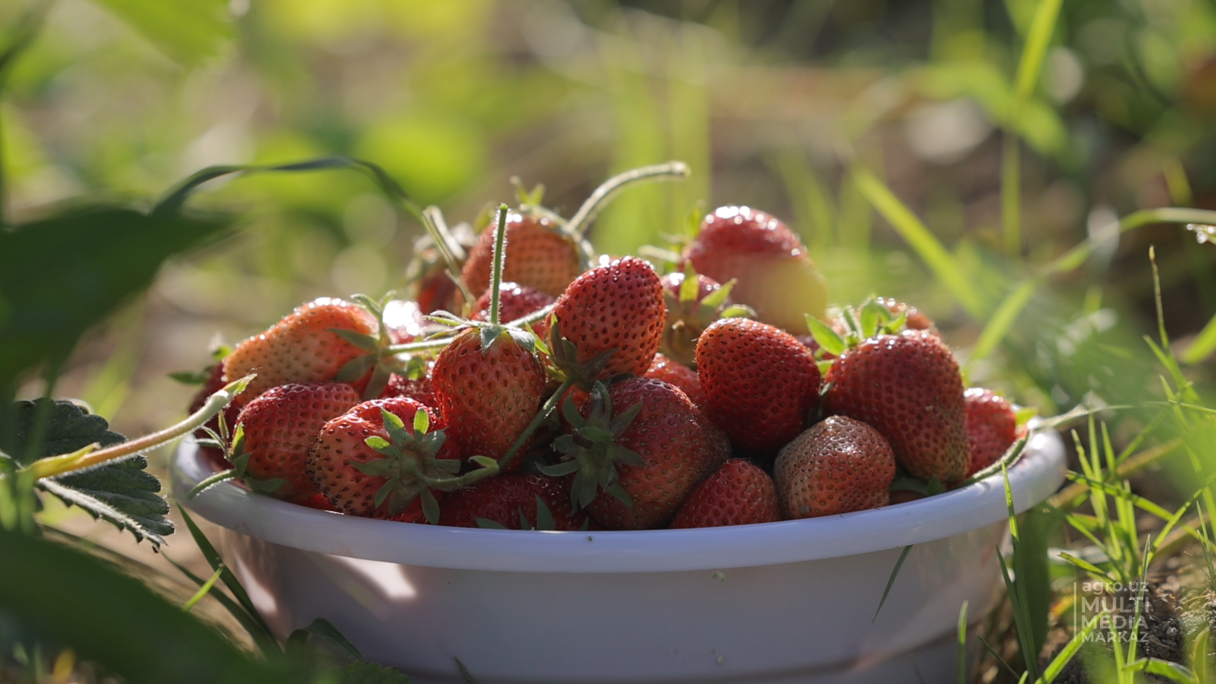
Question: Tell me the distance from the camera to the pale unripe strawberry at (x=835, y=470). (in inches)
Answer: 13.1

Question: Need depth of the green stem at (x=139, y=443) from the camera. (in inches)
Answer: 11.8

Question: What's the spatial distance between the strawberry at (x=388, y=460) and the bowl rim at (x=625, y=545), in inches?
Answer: 2.4

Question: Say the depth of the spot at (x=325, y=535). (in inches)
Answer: 12.6

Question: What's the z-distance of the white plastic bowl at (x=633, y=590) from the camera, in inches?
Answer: 12.4

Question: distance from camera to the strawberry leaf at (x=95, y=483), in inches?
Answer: 12.4

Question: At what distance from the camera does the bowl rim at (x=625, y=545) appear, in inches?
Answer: 12.1

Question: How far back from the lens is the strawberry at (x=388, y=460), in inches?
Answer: 12.8

